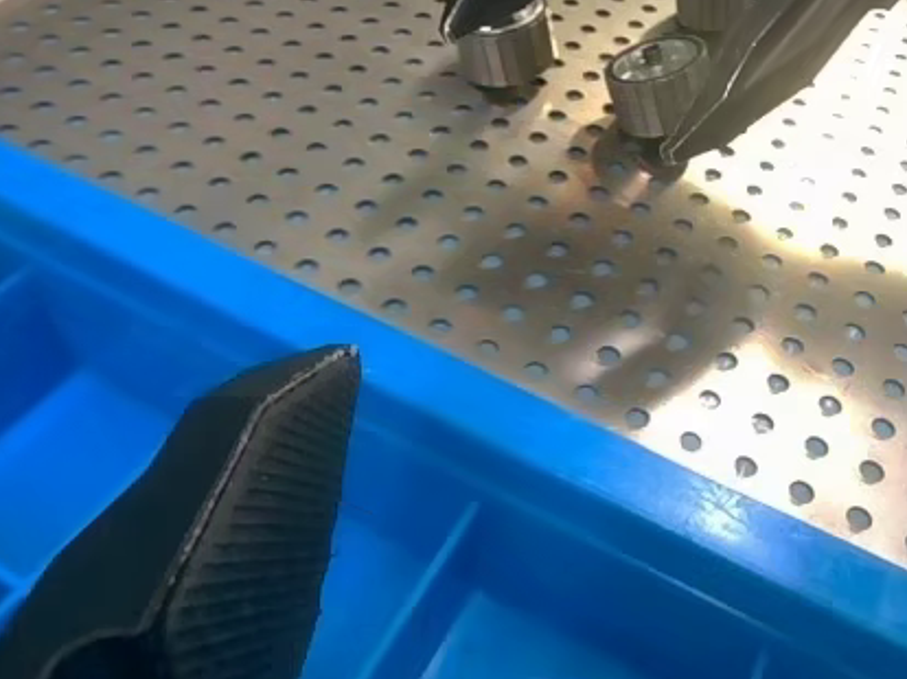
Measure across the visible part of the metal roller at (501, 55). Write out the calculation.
Actual size ≈ 3.5 cm
Edges: (464, 75), (550, 31)
Size in pixels = sqrt((550 - 464)^2 + (75 - 31)^2) = 97 px
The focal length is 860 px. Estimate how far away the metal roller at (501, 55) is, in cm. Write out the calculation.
Distance = focal length * actual size / size in pixels = 860 * 3.5 / 97 = 31.0 cm
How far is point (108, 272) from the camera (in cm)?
17.4
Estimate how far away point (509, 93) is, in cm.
31.9
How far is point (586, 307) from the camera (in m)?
0.25
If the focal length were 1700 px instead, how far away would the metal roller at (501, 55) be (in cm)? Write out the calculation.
Distance = focal length * actual size / size in pixels = 1700 * 3.5 / 97 = 61.3 cm
